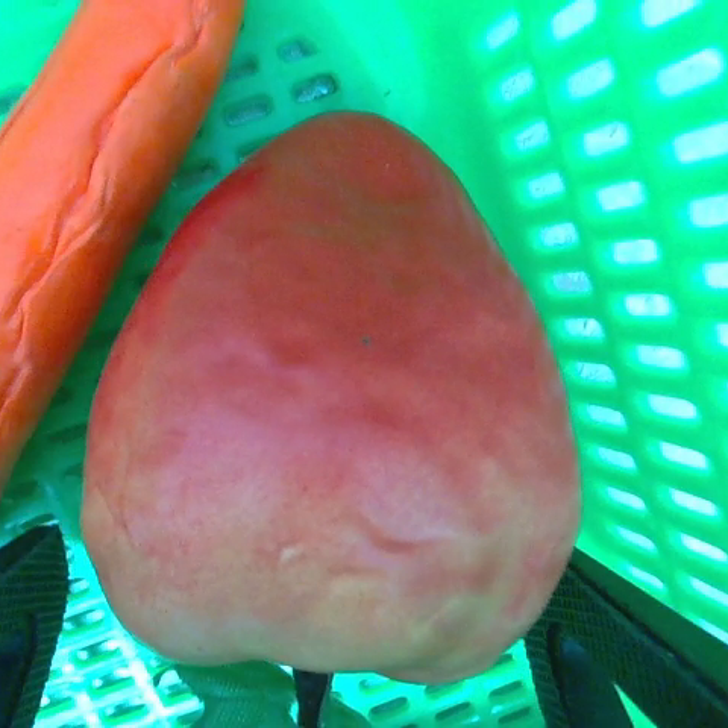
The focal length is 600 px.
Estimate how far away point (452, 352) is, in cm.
7.1
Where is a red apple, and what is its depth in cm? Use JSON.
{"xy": [331, 486], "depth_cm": 6.5}
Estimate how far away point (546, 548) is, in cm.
7.1
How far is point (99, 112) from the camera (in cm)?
7.8
